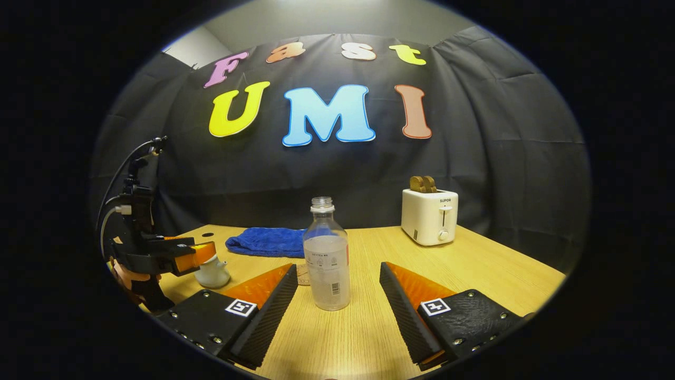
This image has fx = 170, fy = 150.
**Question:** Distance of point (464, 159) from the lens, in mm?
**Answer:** Roughly 575 mm

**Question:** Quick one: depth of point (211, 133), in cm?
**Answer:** Roughly 62.1 cm

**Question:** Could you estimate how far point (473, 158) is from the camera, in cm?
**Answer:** Roughly 56.8 cm

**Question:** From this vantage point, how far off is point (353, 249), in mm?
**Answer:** Roughly 459 mm

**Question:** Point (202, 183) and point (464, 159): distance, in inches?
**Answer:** Roughly 49.7 in

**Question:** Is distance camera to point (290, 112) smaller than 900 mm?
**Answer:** Yes

